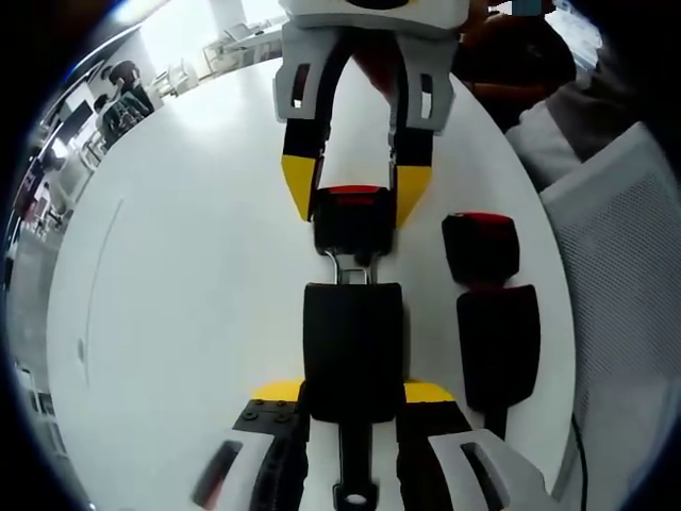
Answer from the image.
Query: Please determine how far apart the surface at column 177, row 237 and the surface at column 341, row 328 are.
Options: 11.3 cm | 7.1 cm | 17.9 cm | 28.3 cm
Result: 17.9 cm
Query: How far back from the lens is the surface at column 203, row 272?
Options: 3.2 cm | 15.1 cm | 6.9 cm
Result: 15.1 cm
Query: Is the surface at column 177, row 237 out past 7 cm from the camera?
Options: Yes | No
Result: Yes
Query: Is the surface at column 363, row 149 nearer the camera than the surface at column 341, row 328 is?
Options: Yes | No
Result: No
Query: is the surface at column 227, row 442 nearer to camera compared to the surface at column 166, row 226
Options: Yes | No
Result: Yes
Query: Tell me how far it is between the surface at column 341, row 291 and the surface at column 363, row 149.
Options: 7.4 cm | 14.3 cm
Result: 14.3 cm
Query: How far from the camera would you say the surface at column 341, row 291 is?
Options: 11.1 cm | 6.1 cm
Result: 11.1 cm
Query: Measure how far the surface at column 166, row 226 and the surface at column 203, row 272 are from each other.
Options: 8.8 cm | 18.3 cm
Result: 8.8 cm
